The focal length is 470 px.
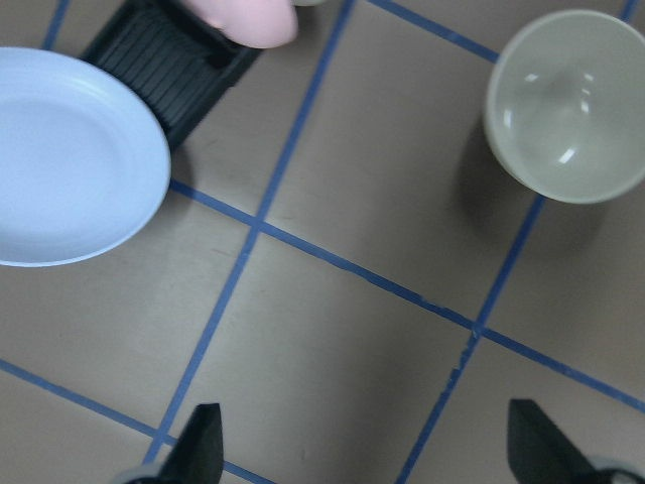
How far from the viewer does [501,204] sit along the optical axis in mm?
456

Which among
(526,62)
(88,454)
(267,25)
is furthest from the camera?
(88,454)

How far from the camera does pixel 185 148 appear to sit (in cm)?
44.4

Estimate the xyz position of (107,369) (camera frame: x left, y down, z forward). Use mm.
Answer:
(216, 125, 464)

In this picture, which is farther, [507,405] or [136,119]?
[507,405]

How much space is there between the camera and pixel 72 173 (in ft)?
1.40

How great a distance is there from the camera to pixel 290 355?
467 millimetres

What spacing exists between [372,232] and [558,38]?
0.748 ft

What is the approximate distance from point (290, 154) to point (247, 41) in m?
0.11

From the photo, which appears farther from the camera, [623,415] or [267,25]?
[623,415]

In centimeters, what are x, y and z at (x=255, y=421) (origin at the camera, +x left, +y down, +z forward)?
(7.1, 18.0, 47.4)

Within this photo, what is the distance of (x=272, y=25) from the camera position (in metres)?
0.36

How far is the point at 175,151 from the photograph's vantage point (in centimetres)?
44.3

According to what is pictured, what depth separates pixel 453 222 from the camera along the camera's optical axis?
17.97 inches

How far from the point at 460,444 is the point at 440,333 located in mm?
120

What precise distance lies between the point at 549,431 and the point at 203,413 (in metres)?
0.10

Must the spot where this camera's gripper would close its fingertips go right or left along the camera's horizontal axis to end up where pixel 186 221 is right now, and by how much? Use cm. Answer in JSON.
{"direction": "left", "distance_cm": 14.6}

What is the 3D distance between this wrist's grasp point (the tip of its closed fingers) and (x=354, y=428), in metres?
0.34

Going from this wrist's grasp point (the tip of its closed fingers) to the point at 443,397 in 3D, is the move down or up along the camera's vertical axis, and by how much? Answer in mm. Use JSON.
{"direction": "down", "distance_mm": 99}

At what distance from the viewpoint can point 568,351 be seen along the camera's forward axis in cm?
47.2

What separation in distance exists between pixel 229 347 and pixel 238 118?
223 mm

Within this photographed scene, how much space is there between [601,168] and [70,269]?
0.50m

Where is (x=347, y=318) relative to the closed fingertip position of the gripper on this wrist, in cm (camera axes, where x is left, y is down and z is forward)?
(-0.9, 1.6, 30.4)

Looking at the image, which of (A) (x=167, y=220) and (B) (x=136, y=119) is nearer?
(B) (x=136, y=119)

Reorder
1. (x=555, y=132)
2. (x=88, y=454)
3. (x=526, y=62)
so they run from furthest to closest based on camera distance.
1. (x=88, y=454)
2. (x=555, y=132)
3. (x=526, y=62)

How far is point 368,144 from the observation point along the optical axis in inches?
17.58

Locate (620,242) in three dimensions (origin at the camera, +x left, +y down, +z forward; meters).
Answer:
(-0.292, -0.001, 0.462)
